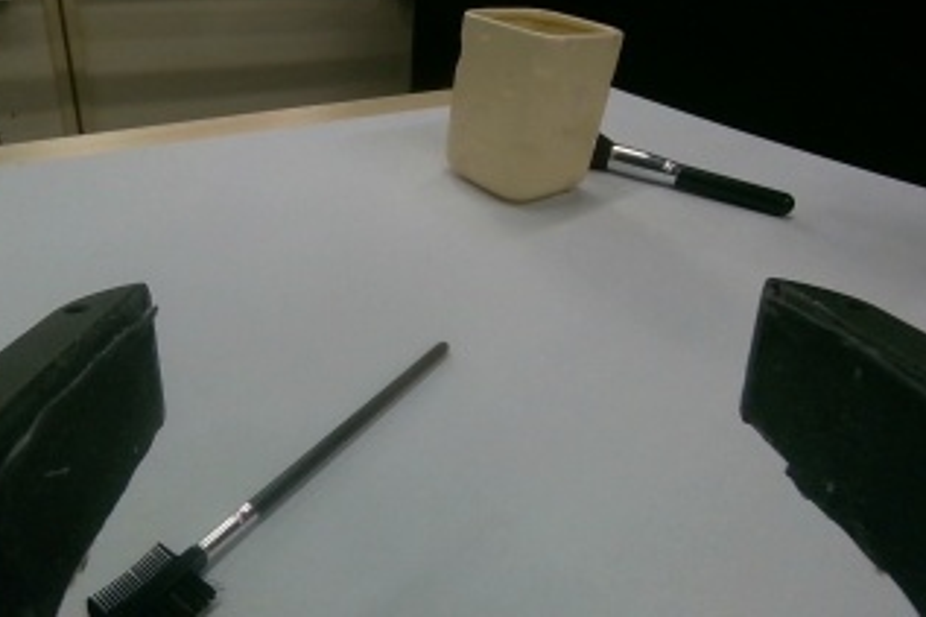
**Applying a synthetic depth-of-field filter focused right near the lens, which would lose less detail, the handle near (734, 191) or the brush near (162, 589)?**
the brush

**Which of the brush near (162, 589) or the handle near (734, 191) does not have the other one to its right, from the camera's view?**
the handle

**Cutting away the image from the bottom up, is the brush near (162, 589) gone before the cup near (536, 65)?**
yes

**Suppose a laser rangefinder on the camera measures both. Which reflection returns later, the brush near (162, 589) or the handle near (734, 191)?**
the handle

